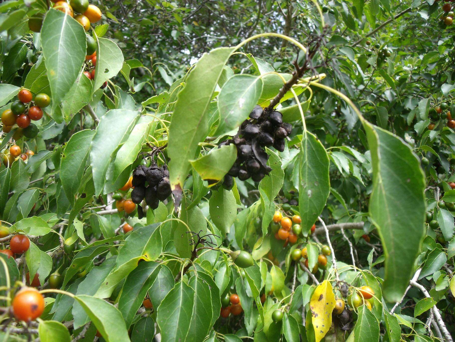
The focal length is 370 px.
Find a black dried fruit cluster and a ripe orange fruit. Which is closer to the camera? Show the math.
Black dried fruit cluster: at (256, 142), depth ~ 19.7 cm
Ripe orange fruit: at (28, 304), depth ~ 15.0 cm
Compare the depths: 15.0 < 19.7
Closer: ripe orange fruit
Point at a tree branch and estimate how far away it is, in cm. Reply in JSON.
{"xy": [382, 26], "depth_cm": 54.2}
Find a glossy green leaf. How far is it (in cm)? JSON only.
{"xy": [396, 206], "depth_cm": 14.2}
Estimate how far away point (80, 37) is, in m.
0.194
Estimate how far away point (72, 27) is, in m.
0.193
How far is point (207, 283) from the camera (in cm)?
22.5
